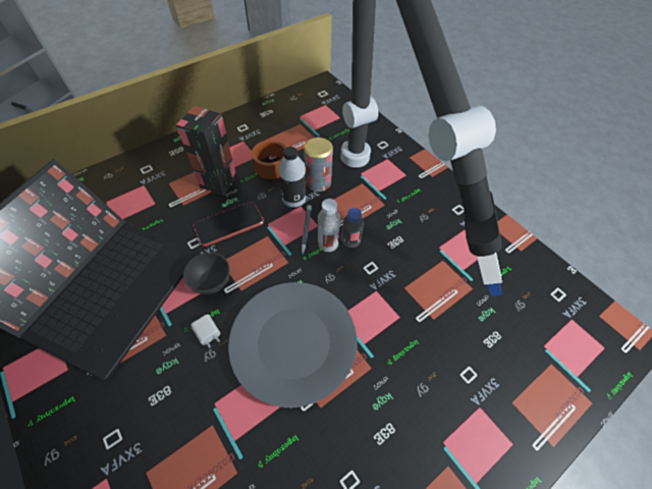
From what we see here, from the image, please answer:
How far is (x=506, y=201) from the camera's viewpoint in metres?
2.02

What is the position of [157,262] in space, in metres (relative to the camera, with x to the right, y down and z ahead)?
(-0.363, 0.038, 0.806)

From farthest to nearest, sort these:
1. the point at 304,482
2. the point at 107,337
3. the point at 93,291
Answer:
1. the point at 93,291
2. the point at 107,337
3. the point at 304,482

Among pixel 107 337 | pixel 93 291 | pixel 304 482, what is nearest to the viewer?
pixel 304 482

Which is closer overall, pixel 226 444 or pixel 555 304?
pixel 226 444

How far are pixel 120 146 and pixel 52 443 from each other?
70.0 cm

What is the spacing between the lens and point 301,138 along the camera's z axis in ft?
3.45

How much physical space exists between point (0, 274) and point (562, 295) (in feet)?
3.63

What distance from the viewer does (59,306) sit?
29.29 inches

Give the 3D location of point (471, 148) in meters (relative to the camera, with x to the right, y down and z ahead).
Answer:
(0.191, -0.127, 0.492)

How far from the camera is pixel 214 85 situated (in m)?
1.03

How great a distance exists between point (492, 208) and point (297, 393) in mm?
450

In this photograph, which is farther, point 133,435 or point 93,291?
point 93,291

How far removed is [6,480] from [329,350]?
20.91 inches

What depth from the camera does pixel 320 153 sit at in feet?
2.77

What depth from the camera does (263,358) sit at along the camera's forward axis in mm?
705

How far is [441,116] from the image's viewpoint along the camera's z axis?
50.5cm

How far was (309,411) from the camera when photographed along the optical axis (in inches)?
25.95

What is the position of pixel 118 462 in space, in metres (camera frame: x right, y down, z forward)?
(-0.338, 0.354, 0.610)

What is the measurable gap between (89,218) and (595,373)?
1063mm

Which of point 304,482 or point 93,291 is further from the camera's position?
point 93,291

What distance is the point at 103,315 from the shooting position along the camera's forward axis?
2.413 feet

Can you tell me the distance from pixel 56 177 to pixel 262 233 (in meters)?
0.42
